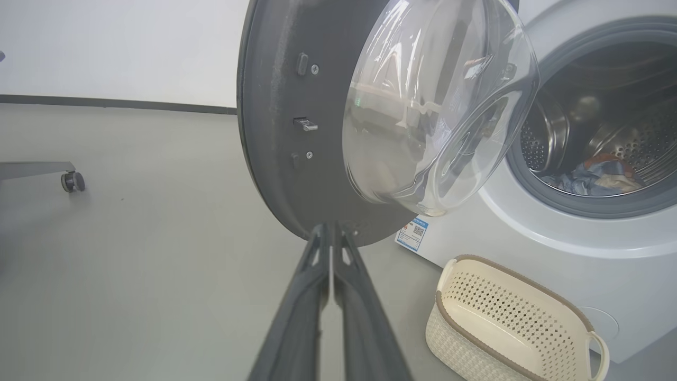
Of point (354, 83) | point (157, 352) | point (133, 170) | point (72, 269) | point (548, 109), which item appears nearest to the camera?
point (354, 83)

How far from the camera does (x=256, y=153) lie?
0.223 meters

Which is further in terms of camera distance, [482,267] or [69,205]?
[69,205]

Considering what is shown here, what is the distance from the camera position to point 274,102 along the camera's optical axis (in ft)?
0.645

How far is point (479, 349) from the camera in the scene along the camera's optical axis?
16.18 inches

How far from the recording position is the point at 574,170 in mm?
593

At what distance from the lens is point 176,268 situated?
610 mm

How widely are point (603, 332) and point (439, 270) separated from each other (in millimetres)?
354

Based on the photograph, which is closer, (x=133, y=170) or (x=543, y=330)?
(x=543, y=330)

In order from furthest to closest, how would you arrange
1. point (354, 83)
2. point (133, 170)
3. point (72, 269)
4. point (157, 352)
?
point (133, 170) > point (72, 269) > point (157, 352) > point (354, 83)

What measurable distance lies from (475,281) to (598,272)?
23.0cm

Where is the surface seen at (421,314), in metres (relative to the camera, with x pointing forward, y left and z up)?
(0.595, -0.191, -0.300)

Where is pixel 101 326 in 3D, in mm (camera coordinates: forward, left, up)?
(468, 458, -271)

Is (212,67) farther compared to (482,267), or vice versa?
(212,67)

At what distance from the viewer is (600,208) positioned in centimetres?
46.1

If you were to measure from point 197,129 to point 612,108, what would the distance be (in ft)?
5.353

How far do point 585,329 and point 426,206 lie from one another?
487mm

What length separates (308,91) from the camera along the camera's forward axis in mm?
208

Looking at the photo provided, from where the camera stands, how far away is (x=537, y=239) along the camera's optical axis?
0.532 metres

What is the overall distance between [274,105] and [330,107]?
5.5 cm

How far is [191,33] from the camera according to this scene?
135.1 centimetres

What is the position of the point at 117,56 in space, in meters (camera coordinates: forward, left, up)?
(1.340, 1.217, 0.712)

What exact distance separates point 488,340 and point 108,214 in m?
1.057
